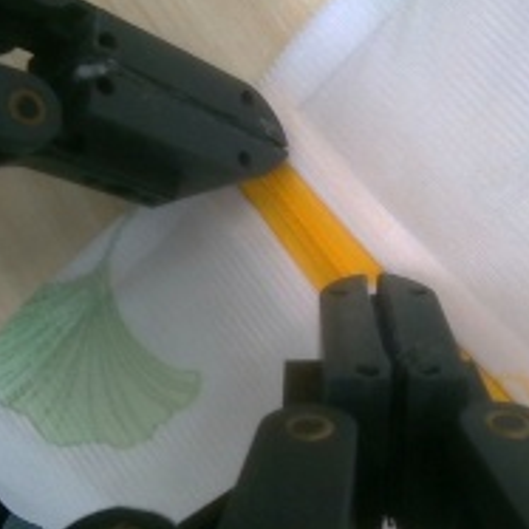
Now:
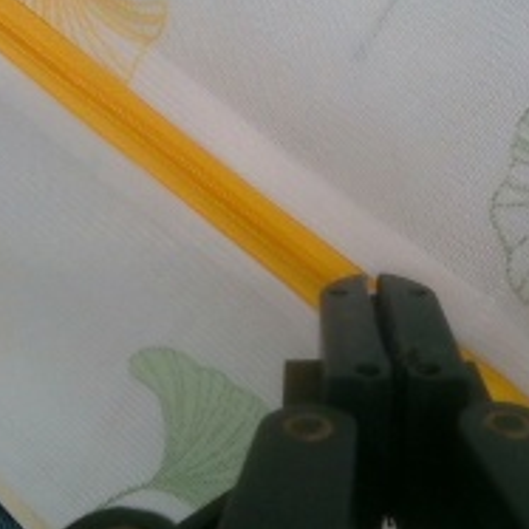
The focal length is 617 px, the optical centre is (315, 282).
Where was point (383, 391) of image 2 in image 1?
on the gripper
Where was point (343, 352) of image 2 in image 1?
on the gripper
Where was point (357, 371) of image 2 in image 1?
on the gripper
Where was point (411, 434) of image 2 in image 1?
on the gripper
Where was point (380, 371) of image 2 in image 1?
on the gripper
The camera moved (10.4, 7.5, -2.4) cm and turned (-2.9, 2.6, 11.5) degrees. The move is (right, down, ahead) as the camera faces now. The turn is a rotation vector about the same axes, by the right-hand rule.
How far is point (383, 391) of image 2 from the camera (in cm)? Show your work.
Same point in image 1: it moves with the camera, so can't triangulate
Depth by eye ≈ 7.5 cm
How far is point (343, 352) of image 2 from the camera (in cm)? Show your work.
Same point in image 1: it moves with the camera, so can't triangulate
Depth by eye ≈ 7.9 cm
